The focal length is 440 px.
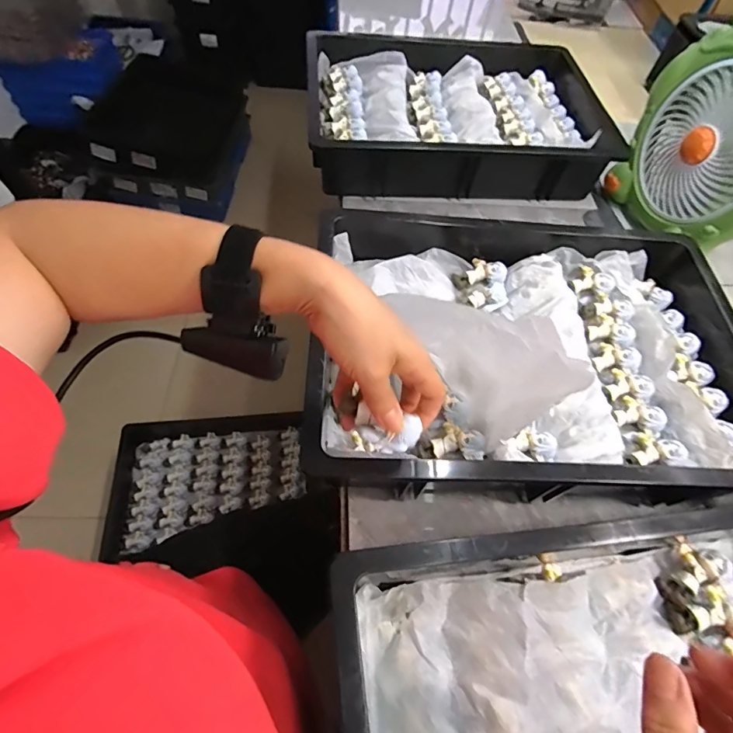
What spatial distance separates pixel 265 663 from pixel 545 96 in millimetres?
838

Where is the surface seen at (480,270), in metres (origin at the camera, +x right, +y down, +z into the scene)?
(0.133, -0.112, 0.518)

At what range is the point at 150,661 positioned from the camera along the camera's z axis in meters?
0.190

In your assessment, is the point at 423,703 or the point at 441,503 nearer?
the point at 423,703

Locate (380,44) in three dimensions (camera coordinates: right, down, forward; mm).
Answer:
(23, -526, 723)

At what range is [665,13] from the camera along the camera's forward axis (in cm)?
90.5

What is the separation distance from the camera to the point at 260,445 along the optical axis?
1093 millimetres

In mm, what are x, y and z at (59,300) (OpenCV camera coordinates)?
(-179, -38, 258)

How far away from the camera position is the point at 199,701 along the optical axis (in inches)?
7.88

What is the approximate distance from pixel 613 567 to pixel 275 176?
2.196 metres

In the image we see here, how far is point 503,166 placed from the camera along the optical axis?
60.0 cm

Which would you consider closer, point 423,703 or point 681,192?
point 423,703

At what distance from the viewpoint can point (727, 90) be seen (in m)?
0.521

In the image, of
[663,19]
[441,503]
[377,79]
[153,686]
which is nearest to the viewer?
[153,686]

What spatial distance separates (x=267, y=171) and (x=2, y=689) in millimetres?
2301

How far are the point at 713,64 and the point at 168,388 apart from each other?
1454 mm

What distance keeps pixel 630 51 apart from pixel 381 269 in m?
0.904

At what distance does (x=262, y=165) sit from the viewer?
2141mm

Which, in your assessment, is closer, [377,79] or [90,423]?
[377,79]

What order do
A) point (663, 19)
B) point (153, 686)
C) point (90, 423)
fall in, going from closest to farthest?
point (153, 686), point (663, 19), point (90, 423)

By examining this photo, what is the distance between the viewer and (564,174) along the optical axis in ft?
2.026

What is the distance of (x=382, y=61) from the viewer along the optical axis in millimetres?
717

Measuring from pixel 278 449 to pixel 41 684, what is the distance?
94.7 cm
